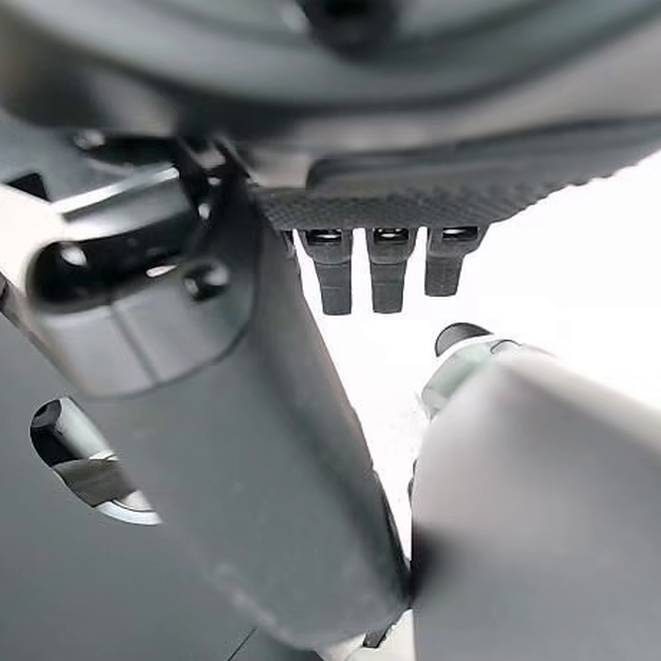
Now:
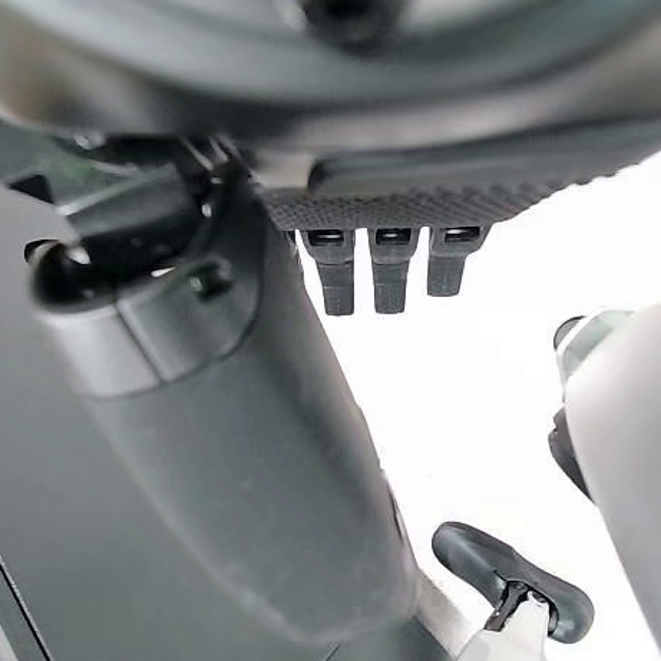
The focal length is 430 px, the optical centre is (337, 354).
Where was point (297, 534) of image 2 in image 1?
moved
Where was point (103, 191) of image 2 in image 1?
moved
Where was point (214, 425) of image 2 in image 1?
moved
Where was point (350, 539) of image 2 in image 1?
moved
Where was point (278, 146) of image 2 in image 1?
on the gripper
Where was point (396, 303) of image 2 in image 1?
on the gripper
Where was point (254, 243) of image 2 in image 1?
on the gripper
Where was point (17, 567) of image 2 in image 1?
out of view
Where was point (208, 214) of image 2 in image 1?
on the gripper
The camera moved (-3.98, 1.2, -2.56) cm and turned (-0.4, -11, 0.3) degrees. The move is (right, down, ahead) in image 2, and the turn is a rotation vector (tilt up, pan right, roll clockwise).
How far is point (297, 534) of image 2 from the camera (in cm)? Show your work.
In image 1: it moved, so can't triangulate
Estimated depth ≈ 7.4 cm
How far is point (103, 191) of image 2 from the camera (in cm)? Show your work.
In image 1: it moved, so can't triangulate
Estimated depth ≈ 5.5 cm
